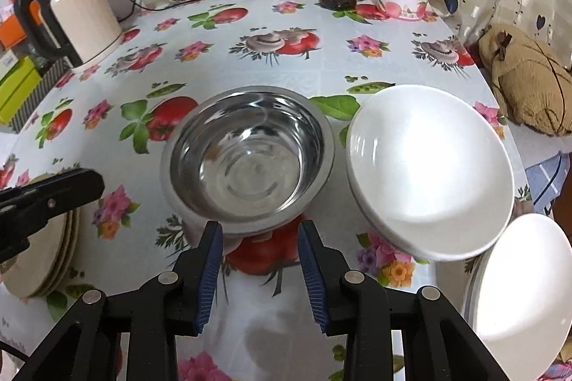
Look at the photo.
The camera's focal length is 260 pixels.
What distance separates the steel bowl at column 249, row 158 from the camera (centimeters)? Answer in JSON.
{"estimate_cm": 22.5}
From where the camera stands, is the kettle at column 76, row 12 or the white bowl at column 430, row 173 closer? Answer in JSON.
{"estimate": "white bowl"}
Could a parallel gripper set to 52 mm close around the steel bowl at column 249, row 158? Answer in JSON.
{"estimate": false}
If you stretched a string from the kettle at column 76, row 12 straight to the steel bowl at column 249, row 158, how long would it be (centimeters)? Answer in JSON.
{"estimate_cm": 44.8}
